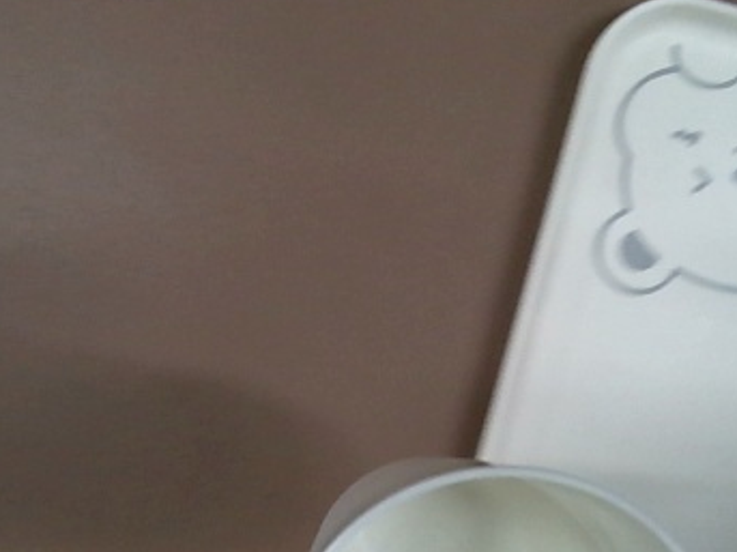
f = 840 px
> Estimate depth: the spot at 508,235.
approximately 31.3 centimeters
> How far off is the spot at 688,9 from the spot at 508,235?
approximately 9.9 centimeters
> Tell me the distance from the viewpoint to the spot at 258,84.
approximately 31.3 centimeters
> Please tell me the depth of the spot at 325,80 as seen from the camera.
approximately 31.3 centimeters
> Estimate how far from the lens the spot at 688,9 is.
approximately 30.4 centimeters
